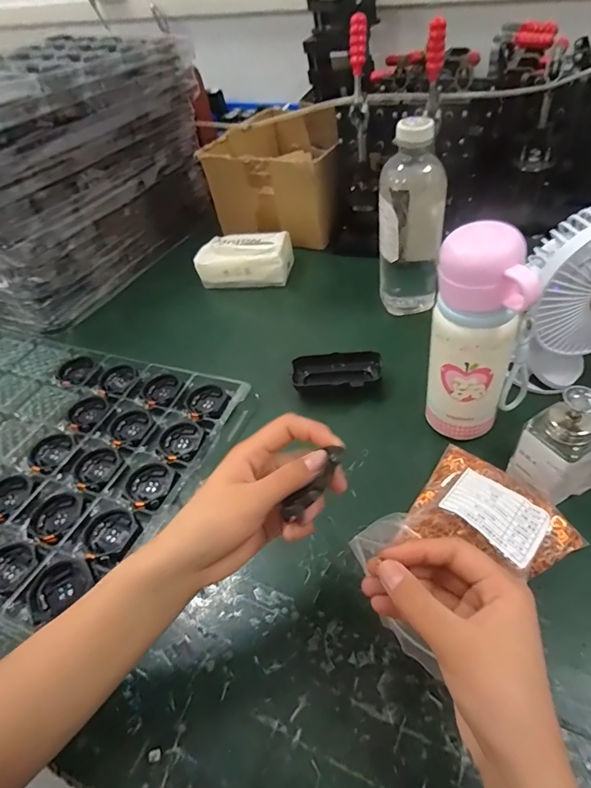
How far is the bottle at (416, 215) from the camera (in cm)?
54.5
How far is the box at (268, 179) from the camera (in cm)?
81.5
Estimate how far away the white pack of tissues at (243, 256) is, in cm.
70.0
